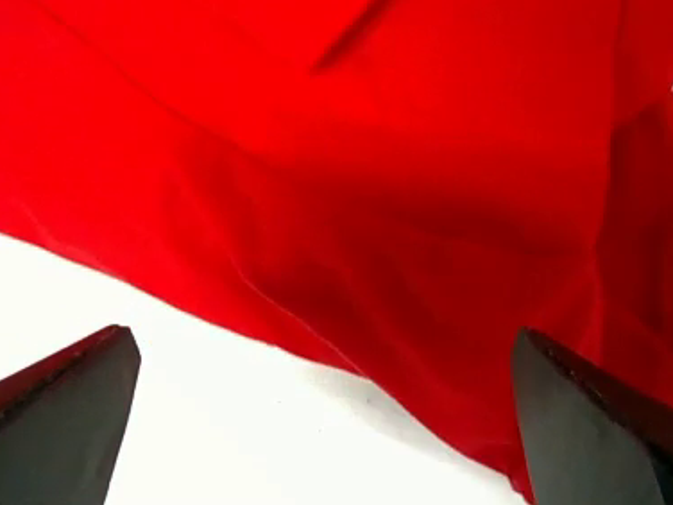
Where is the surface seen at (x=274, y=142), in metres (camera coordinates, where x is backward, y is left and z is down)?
(-0.194, 0.017, -0.030)

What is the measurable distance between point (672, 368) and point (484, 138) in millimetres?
78

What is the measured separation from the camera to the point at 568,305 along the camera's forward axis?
0.606 ft

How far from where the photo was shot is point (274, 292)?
0.706ft

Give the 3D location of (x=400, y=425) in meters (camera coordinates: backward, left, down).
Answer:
(-0.225, -0.021, 0.056)

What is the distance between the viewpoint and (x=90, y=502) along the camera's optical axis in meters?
0.124

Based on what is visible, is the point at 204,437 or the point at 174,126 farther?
the point at 204,437

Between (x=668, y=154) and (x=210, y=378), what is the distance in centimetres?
16.1

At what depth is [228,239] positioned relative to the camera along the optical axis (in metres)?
0.215

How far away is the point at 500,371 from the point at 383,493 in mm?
70

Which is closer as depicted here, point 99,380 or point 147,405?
point 99,380

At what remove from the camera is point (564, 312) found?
18.5cm

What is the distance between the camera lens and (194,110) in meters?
0.200

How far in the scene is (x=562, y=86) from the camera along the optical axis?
163mm

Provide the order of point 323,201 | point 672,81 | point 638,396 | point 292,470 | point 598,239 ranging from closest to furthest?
point 638,396 → point 672,81 → point 598,239 → point 323,201 → point 292,470

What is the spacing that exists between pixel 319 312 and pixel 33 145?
10.5 cm

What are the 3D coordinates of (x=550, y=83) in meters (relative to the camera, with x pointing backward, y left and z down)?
(-0.164, -0.050, -0.040)

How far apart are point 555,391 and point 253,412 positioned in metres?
0.145

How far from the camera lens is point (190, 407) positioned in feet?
0.829

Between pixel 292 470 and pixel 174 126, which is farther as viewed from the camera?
pixel 292 470

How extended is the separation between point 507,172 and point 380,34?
0.046 meters

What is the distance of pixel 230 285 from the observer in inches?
8.75

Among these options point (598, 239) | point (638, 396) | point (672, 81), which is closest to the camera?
point (638, 396)
